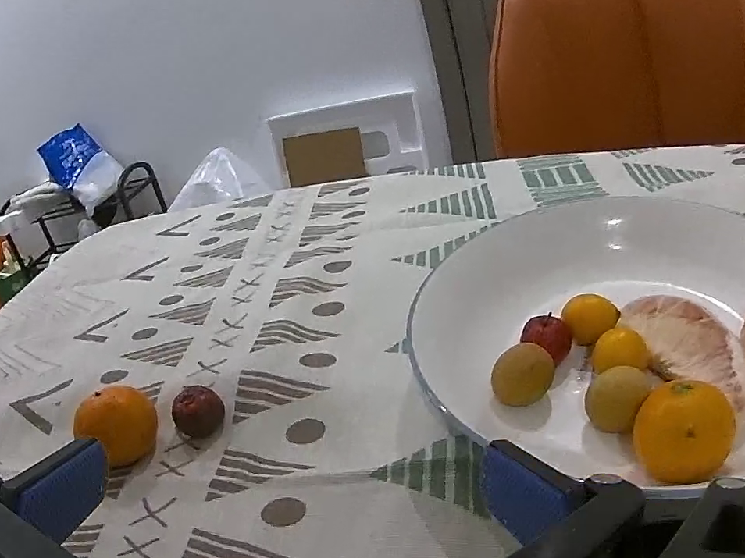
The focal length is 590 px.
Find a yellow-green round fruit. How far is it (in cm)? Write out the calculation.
Location: (523, 374)
Edge pixels: (523, 342), (523, 406)
Apparent size = 406 − 342 = 64 px
Actual size ≈ 2.6 cm
Depth = focal length × actual size ÷ apparent size = 590 × 2.6 ÷ 64 = 24.0 cm
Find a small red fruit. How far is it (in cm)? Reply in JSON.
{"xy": [549, 332], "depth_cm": 24.0}
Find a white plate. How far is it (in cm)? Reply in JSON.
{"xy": [618, 247], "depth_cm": 27.9}
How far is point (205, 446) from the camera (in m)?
0.277
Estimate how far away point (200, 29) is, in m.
1.659
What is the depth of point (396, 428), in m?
0.248
